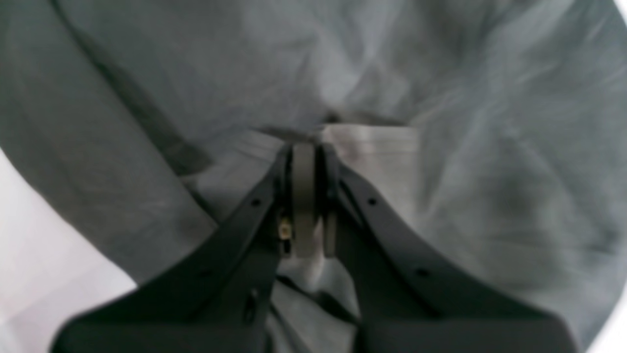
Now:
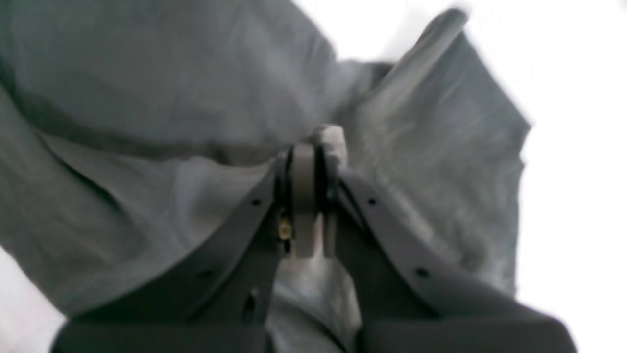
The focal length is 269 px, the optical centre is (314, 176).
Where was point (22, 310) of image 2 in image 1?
[67, 252]
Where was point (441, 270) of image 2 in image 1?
on the gripper
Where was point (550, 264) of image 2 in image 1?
out of view
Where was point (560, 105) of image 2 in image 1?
out of view
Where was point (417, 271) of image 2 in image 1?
on the gripper
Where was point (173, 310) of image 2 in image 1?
on the gripper
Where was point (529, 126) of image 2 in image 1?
out of view
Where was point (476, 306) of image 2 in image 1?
on the gripper
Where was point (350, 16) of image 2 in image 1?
out of view
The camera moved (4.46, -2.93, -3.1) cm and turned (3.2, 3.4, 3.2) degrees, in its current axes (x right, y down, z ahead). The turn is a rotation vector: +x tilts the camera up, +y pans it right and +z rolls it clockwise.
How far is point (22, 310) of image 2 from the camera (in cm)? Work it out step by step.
Match in image 1: (67, 252)
Lens distortion: too large to triangulate
Estimated depth ≈ 18.5 cm
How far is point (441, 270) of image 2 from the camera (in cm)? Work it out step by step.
Match in image 1: it moves with the camera, so can't triangulate
Estimated depth ≈ 5.7 cm
